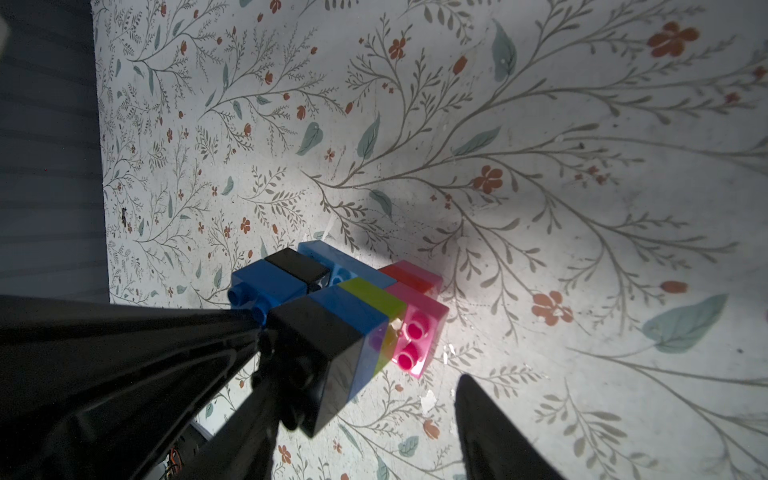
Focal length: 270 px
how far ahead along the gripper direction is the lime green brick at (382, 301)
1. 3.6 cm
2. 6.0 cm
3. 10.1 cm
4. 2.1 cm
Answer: 1
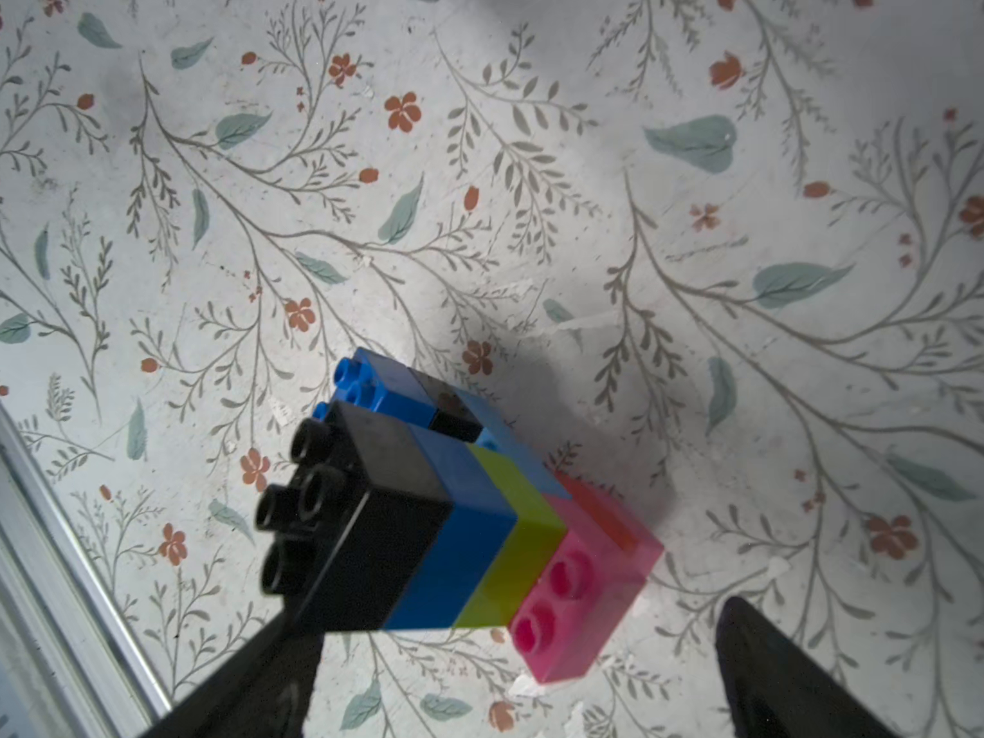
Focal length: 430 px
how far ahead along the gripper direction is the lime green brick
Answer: 1.3 cm
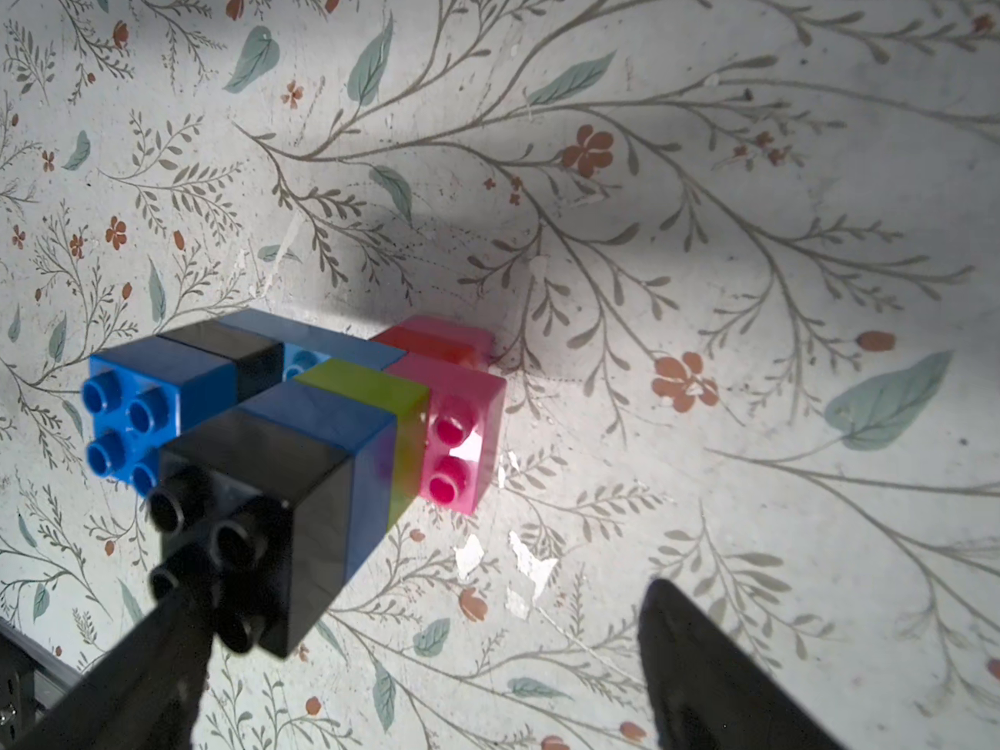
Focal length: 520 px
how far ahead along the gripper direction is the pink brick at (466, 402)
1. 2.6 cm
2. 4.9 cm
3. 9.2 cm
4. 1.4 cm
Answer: 2
